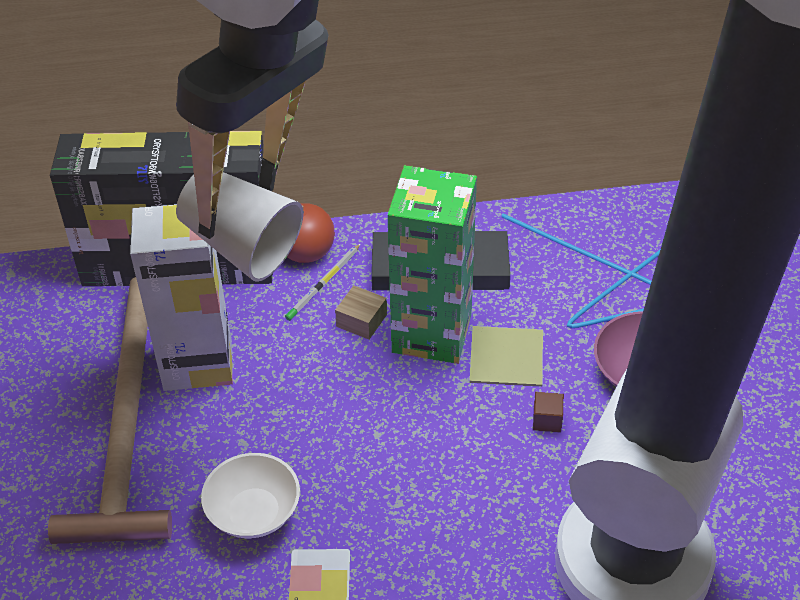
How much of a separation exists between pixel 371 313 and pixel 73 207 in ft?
1.076

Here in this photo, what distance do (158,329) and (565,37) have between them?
1807mm

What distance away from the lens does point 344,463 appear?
127.0 cm

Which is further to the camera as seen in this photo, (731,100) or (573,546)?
(573,546)

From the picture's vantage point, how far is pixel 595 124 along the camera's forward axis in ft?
8.719

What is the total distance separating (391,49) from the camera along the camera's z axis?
2.836 m

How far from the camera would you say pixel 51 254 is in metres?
1.468

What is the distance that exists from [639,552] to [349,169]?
5.192ft

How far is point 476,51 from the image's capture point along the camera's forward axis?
9.275ft

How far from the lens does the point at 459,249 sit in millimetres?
1225

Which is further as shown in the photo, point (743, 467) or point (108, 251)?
point (108, 251)

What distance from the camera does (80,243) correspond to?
4.537ft

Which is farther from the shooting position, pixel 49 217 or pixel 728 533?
pixel 49 217

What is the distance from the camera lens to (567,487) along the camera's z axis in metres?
1.247

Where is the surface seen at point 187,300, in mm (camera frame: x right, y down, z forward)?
(-203, 0, 1237)

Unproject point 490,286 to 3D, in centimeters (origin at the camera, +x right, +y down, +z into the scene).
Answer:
(9.9, -1.5, 141.6)

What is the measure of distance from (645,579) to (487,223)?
50.3 cm

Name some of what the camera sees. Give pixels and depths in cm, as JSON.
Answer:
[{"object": "block", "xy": [361, 312], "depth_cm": 136.6}]
